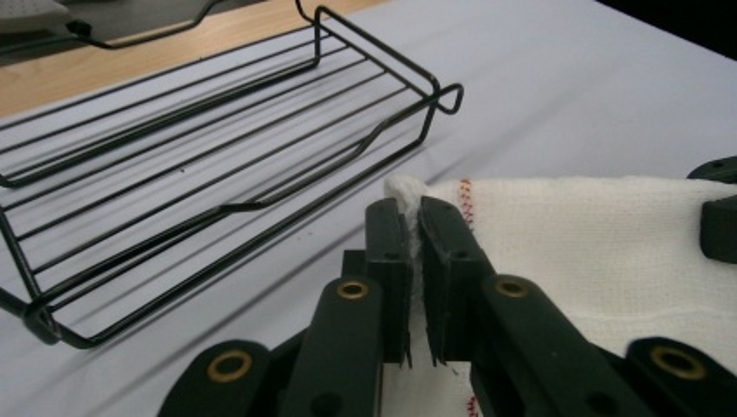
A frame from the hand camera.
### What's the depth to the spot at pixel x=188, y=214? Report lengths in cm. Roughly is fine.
19 cm

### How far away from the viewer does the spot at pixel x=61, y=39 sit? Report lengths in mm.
1301 mm

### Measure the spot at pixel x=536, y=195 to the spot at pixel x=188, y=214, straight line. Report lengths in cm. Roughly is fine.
16 cm

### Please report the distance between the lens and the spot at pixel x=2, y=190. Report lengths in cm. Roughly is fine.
19 cm

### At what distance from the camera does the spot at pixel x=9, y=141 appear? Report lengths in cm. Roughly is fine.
21 cm

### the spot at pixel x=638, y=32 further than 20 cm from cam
yes

